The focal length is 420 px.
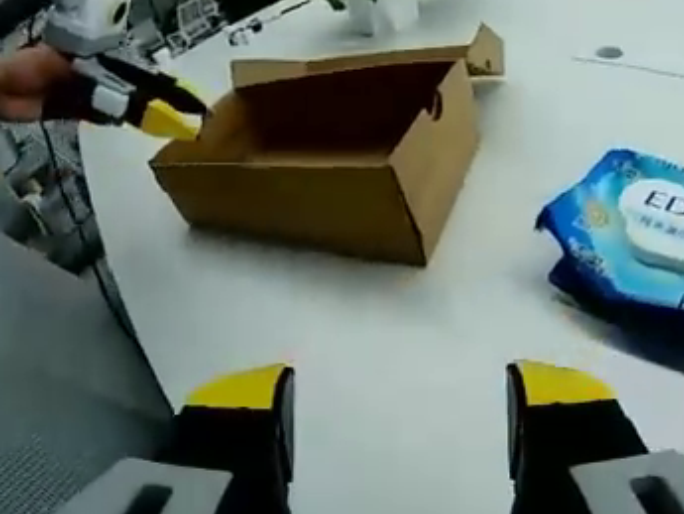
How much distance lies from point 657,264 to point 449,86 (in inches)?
7.90

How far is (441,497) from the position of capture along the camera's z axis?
0.18 meters

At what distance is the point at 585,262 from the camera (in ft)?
0.64

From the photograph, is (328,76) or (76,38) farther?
(328,76)

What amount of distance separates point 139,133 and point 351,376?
2.725 feet

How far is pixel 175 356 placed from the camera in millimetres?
324

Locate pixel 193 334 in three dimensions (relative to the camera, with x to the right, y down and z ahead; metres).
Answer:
(-0.125, 0.068, 0.334)

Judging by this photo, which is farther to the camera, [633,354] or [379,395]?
[379,395]

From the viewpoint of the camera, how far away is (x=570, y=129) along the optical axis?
334 millimetres

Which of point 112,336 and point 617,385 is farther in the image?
point 112,336

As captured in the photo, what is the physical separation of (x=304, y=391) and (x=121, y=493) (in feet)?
0.68

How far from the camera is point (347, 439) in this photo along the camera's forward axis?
22.7 cm

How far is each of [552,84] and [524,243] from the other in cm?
24.6

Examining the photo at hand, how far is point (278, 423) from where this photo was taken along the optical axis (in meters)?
0.09

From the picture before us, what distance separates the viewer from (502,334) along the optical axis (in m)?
0.23

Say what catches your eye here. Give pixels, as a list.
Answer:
- grey chair (22,431)
- box (328,163)

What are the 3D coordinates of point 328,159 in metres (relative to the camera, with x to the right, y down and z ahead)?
(-0.016, -0.104, 0.441)

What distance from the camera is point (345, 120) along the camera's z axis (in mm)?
425
